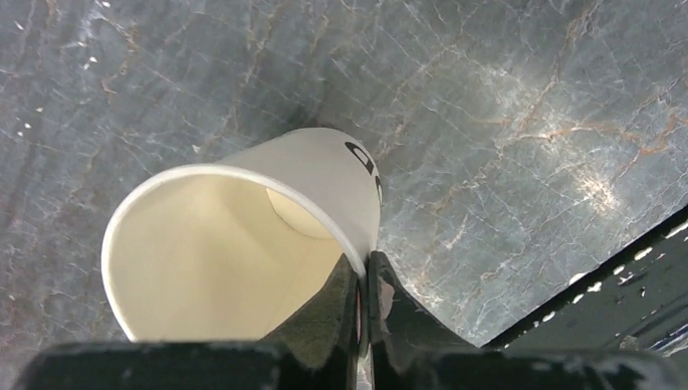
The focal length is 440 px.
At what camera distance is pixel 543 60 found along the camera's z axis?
0.746 feet

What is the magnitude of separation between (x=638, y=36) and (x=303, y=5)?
17.7 centimetres

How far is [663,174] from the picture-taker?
0.234 m

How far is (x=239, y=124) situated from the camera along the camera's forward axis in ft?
0.840

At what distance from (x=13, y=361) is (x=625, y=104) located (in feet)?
1.429

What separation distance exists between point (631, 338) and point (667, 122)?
135 millimetres

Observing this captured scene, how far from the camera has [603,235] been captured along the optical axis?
0.247 meters

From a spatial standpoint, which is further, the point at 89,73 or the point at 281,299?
the point at 89,73

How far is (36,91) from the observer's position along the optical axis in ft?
0.872

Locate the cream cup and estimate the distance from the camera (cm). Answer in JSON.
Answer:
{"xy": [239, 236], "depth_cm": 18.5}

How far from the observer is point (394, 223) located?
0.853 ft

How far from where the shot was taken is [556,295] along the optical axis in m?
0.260

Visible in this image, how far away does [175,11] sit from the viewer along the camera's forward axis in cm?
24.4

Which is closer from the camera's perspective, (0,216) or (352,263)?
(352,263)

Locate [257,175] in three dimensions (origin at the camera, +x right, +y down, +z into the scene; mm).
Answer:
(-24, -5, 123)

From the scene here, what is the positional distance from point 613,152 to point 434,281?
0.127m

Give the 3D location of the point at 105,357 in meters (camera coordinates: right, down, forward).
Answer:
(-0.018, 0.013, 0.034)

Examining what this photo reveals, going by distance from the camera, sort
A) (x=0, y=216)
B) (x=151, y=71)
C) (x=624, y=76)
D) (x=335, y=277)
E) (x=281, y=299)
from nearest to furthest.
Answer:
(x=335, y=277) < (x=281, y=299) < (x=624, y=76) < (x=151, y=71) < (x=0, y=216)
